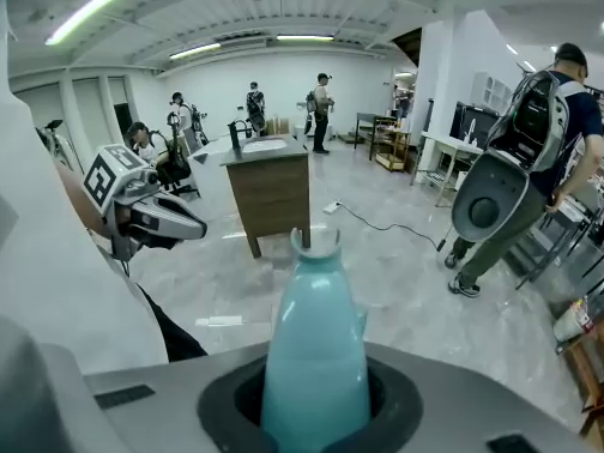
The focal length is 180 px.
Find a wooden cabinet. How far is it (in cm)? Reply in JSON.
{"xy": [270, 200], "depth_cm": 110.8}
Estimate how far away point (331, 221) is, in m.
1.756
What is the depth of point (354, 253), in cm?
143.1
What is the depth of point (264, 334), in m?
0.953
